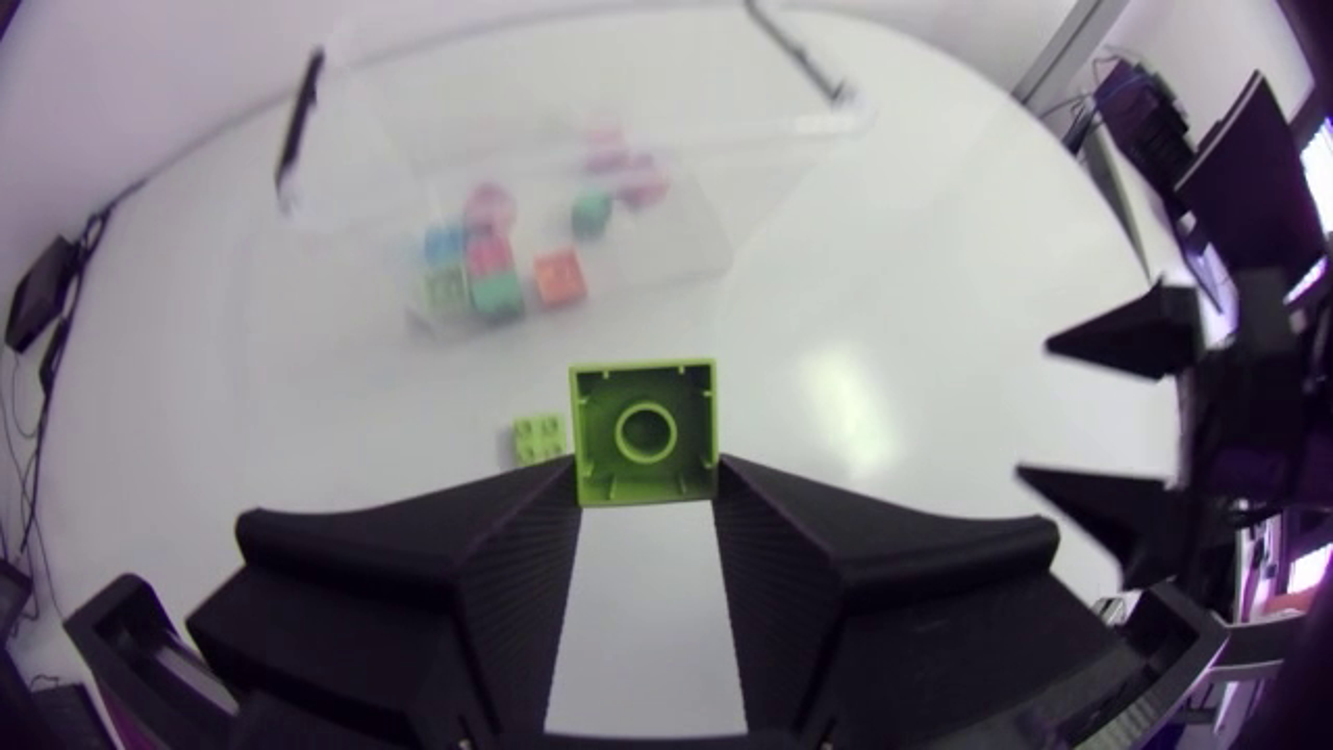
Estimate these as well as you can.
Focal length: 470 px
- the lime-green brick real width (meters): 0.032
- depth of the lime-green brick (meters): 0.108
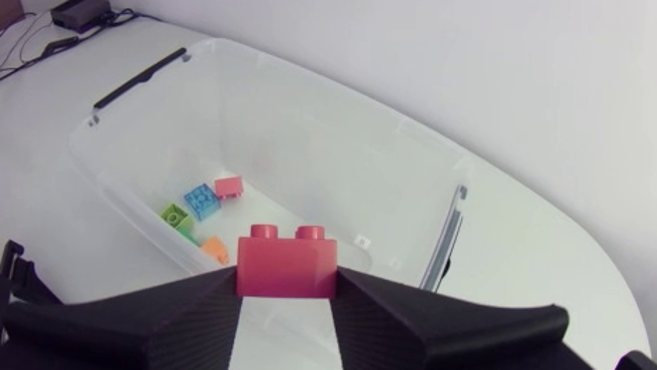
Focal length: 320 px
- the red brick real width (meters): 0.018
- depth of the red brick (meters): 0.095
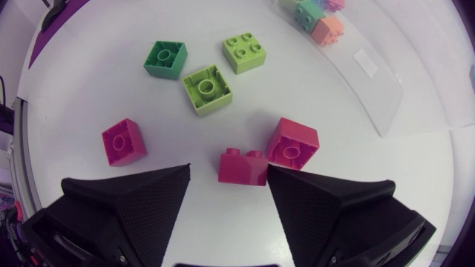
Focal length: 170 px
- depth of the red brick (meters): 0.106
